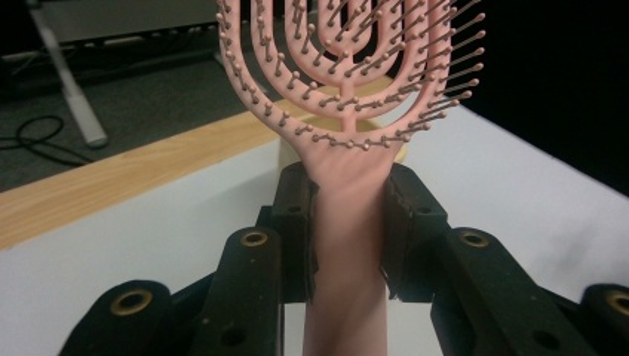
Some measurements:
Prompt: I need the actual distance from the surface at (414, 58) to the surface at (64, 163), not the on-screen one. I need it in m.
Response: 1.394 m

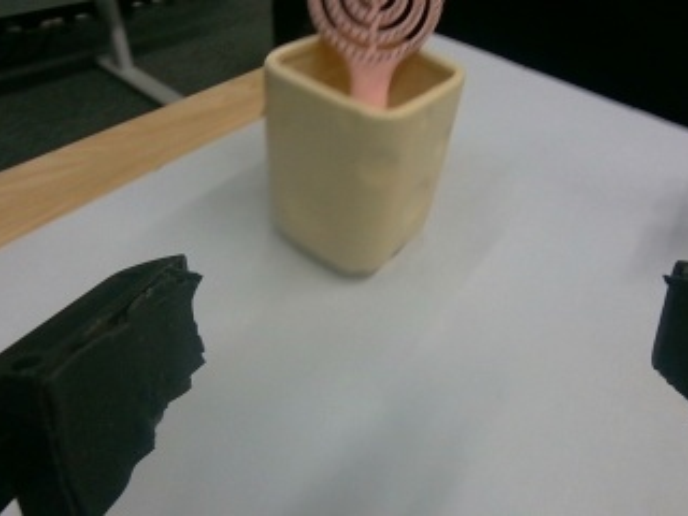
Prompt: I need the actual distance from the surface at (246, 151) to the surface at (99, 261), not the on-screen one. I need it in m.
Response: 0.136 m

